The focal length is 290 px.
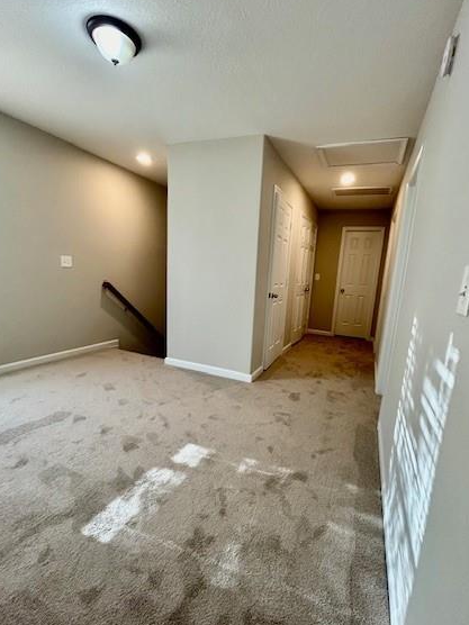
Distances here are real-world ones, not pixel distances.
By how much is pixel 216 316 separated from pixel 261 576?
2.38 metres

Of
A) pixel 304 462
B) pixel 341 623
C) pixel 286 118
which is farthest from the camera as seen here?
pixel 286 118

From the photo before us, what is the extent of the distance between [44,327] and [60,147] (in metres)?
2.02

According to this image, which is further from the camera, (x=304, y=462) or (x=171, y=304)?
(x=171, y=304)

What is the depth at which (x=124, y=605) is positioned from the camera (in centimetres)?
100

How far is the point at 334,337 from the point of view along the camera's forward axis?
5621mm

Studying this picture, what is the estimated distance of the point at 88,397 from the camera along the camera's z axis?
2.59 m

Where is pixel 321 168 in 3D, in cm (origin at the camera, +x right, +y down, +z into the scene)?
(106, -174, 357)

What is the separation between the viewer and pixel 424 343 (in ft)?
3.79

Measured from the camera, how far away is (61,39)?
1902 mm

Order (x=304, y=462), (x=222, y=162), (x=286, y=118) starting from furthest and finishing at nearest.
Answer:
1. (x=222, y=162)
2. (x=286, y=118)
3. (x=304, y=462)

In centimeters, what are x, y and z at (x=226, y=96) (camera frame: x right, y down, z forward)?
(-5, -164, 231)

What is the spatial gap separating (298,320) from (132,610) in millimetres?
4447

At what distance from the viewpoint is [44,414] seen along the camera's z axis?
2.28m

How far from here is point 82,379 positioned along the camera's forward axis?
9.85 feet

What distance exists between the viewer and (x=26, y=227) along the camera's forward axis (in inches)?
125

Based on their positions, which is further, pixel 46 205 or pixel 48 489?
pixel 46 205

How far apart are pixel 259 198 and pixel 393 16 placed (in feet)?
5.05

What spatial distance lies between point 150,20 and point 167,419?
249 cm

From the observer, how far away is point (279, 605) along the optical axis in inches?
39.2

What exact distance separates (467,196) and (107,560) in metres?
1.85

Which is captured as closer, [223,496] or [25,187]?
[223,496]

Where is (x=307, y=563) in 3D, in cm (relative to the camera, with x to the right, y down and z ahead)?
(30, 105, 115)
